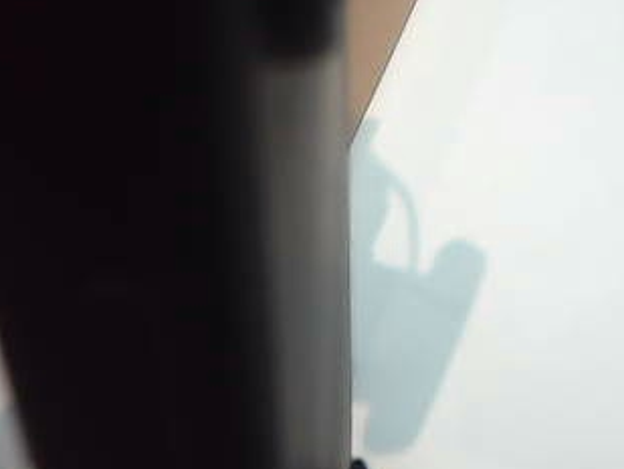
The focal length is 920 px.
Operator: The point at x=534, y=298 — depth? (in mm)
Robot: The point at x=534, y=298 sits about 327 millimetres away.
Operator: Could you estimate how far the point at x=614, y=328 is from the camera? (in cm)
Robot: About 30.0 centimetres.
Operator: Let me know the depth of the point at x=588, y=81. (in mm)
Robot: Estimated at 363 millimetres.
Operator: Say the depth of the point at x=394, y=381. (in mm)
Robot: Looks like 352 millimetres.
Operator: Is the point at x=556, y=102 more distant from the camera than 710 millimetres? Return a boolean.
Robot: false
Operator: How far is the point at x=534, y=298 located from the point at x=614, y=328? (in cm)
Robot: Just about 3.5 centimetres.
